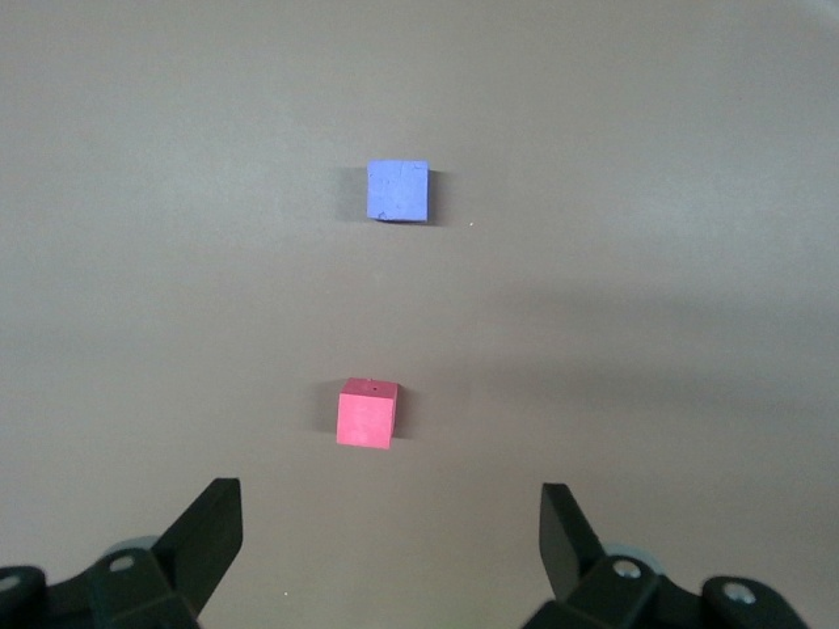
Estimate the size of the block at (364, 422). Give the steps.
True size ≈ 7.7 cm
Endpoints: (362, 446), (370, 380)
Size in pixels = √((370 − 362)² + (446 − 380)²) = 66 px
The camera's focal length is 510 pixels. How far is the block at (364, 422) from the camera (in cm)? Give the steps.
Distance = focal length × true size ÷ size in pixels = 510 × 7.7 ÷ 66 = 59.5 cm
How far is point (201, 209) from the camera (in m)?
0.579
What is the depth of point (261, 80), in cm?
55.4
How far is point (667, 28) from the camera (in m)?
0.536
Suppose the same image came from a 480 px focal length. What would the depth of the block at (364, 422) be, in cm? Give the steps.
Distance = focal length × true size ÷ size in pixels = 480 × 7.7 ÷ 66 = 56.0 cm
